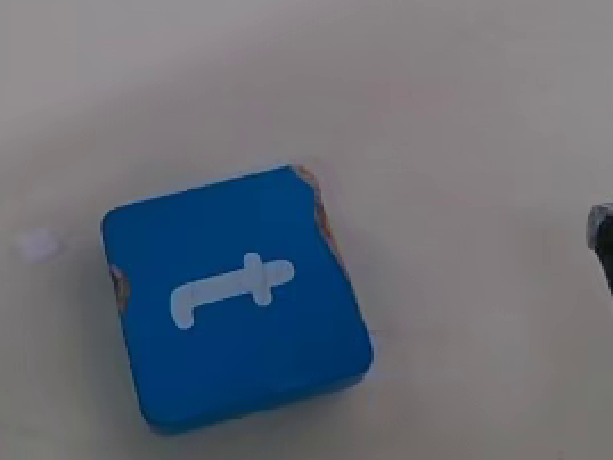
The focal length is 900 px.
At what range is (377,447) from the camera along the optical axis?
11.6 centimetres

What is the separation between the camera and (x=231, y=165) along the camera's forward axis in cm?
13.5

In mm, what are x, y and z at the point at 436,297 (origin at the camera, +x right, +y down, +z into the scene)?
(18, 9, 127)

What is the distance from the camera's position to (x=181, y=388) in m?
0.11

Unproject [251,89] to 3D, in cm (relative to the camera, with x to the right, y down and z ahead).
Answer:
(-0.9, -2.2, 14.0)

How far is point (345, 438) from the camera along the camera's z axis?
4.61 inches

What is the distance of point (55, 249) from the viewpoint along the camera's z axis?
0.12 m

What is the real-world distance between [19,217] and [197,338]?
0.04 meters

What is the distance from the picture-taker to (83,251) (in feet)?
0.41

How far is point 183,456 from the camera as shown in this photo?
11.4 cm

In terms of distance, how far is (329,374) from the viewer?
0.11 metres

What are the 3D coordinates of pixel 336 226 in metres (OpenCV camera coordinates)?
(0.004, -0.001, 0.131)

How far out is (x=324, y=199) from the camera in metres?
0.13
